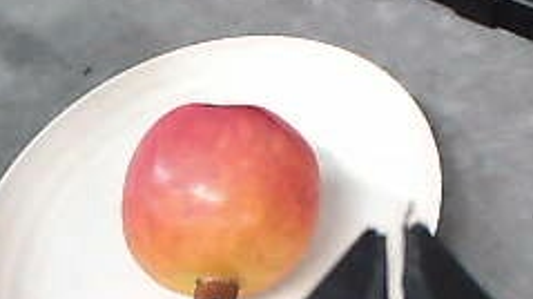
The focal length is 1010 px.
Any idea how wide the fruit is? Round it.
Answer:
0.08 m.
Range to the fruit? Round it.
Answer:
0.39 m.
